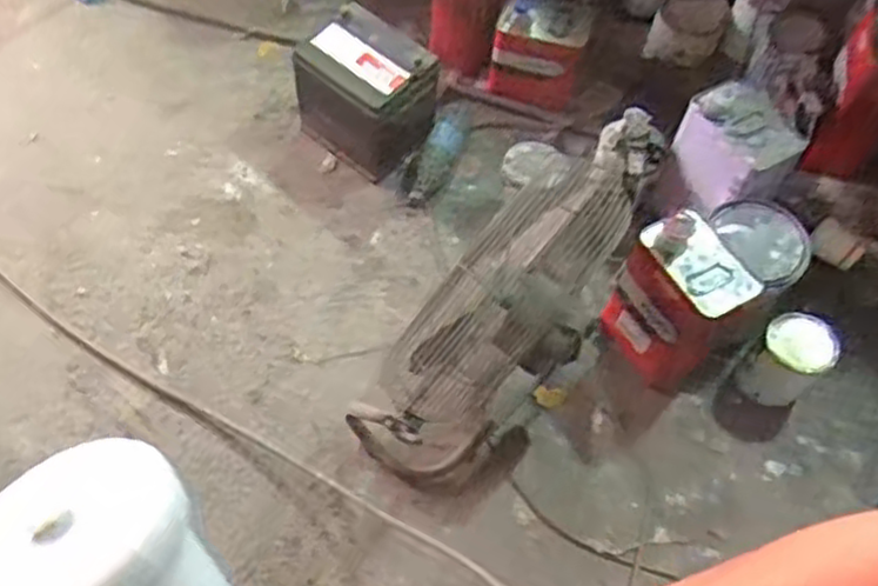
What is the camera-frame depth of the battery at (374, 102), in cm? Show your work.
Edges: (297, 44), (425, 138)
Physical size across the view ≈ 28.7 cm
Size in the image = √((425 - 297)² + (138 - 44)²) = 159 px
Focal length ≈ 840 px
Depth = focal length × physical size / size in the image = 840 × 28.7 / 159 = 151.6 cm
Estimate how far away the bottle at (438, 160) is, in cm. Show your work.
Edges: (464, 101), (410, 207)
Physical size across the view ≈ 21.8 cm
Size in the image = √((464 - 410)² + (207 - 101)²) = 119 px
Depth = focal length × physical size / size in the image = 840 × 21.8 / 119 = 153.9 cm
